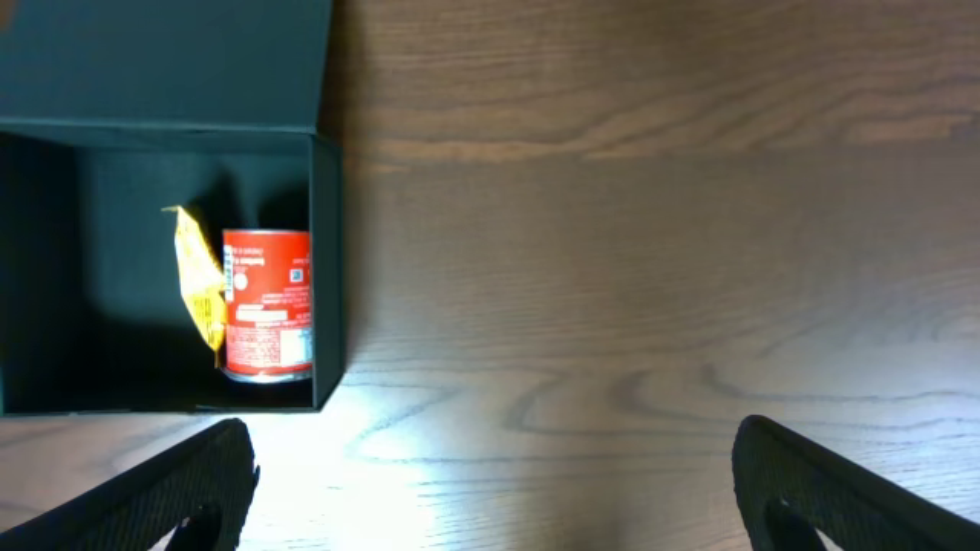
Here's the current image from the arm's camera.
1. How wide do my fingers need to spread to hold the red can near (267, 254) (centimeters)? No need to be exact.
It's about 5 centimeters across.
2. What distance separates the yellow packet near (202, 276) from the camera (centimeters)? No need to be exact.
Roughly 34 centimeters from the viewpoint.
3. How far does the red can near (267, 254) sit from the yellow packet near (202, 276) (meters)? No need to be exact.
Estimated: 0.06 meters.
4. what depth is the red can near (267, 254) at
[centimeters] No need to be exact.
Estimated at 32 centimeters.
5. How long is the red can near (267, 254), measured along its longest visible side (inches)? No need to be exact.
Looks like 4 inches.
